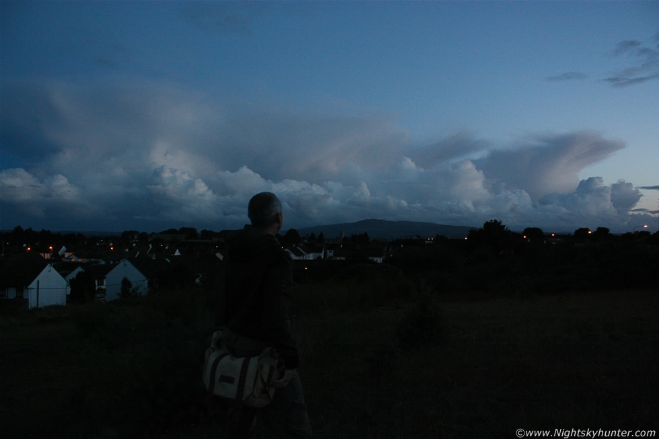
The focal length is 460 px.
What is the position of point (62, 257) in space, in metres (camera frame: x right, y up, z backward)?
(-45.05, -6.48, -77.75)

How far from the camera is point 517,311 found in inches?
531

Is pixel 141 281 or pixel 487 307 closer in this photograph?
pixel 487 307

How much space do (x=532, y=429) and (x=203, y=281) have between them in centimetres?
1446

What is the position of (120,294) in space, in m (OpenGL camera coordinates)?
(-15.49, -5.52, -34.03)

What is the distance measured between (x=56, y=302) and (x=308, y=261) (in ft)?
77.3

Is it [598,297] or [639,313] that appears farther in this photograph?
[598,297]

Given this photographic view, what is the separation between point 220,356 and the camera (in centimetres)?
245

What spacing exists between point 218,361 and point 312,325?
30.8ft

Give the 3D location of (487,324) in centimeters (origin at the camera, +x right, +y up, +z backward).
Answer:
(355, -235, -1032)

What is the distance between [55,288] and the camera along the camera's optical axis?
41.7 meters

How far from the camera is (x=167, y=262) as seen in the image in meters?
44.7

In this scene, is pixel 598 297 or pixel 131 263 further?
pixel 131 263

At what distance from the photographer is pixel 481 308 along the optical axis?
15234 millimetres

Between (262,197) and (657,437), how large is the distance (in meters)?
3.58

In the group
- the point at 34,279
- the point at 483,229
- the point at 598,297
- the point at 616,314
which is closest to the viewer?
the point at 616,314

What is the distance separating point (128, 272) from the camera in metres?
42.8

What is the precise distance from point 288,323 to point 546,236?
62.3 metres

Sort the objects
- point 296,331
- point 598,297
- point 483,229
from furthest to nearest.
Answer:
point 483,229 → point 598,297 → point 296,331

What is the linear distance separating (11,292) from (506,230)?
148 feet

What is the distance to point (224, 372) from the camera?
2.37 metres

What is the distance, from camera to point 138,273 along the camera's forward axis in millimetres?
42500

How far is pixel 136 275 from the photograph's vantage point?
42531 millimetres
